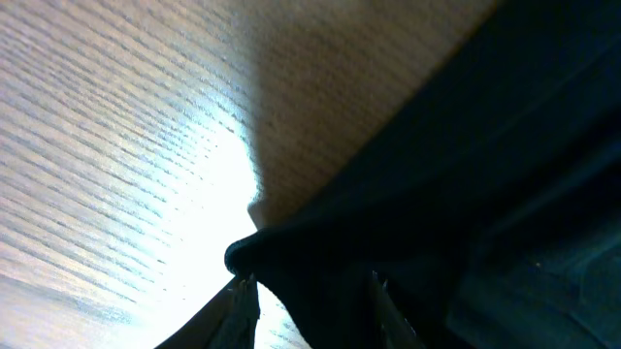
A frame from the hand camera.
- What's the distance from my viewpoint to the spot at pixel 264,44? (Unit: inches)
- 3.8 in
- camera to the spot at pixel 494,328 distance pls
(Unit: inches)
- 5.3 in
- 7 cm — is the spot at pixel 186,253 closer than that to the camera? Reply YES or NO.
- NO
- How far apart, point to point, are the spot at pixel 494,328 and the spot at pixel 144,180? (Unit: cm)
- 15.4 cm
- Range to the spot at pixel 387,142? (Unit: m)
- 0.107 m
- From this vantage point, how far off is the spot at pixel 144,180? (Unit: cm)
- 11.3 cm
